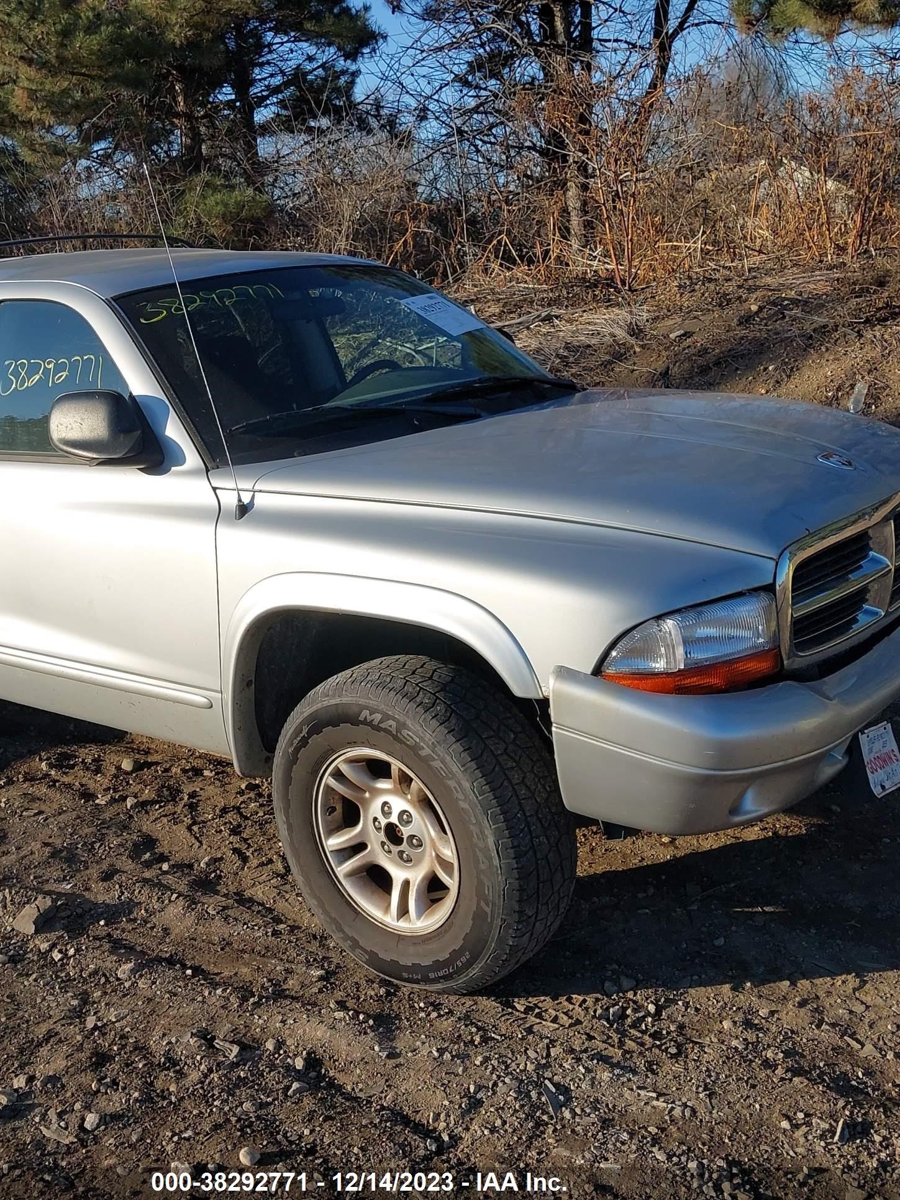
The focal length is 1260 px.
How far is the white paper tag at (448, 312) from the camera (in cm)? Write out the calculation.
Edge pixels: (400, 302), (485, 325)
Actual span ~ 32.5 cm
Span in pixels = sqrt((485 - 400)**2 + (325 - 302)**2) = 88 px
Distance = focal length * actual span / span in pixels = 1260 * 32.5 / 88 = 465.3 cm
